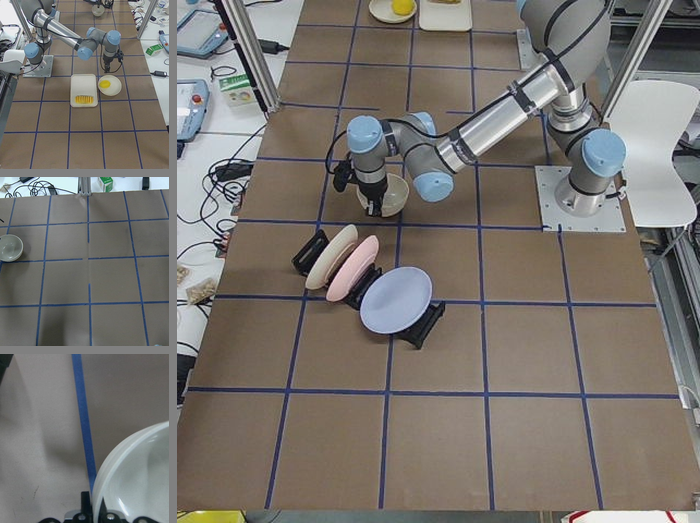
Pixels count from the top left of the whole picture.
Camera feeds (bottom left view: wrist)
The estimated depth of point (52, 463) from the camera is 8 in.
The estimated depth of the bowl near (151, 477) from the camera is 8 in.
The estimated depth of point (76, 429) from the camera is 8 in.
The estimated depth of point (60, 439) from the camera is 8 in.
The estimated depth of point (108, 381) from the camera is 7 in.
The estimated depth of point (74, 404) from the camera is 8 in.
